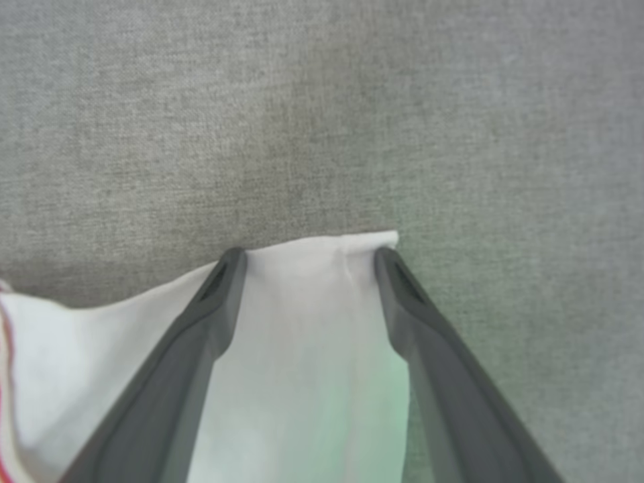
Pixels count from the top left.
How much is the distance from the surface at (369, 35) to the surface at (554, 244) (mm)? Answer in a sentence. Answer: The distance from the surface at (369, 35) to the surface at (554, 244) is 93 millimeters.
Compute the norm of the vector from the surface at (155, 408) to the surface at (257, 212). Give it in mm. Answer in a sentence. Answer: The direct distance between the surface at (155, 408) and the surface at (257, 212) works out to 65 millimeters.
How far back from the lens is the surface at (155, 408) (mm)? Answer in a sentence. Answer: The estimated depth of the surface at (155, 408) from the camera is 59 millimeters.
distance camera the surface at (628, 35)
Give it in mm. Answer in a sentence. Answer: In camera coordinates, the surface at (628, 35) has a depth of 107 millimeters.
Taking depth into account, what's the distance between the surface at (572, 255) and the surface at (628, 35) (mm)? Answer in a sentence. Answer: As the crow flies, the surface at (572, 255) to the surface at (628, 35) is 76 millimeters.
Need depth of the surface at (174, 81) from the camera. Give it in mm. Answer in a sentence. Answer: Looking through the camera, the surface at (174, 81) is about 102 millimeters away.
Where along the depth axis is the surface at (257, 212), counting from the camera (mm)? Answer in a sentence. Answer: From where the picture was taken, the surface at (257, 212) is about 109 millimeters away.
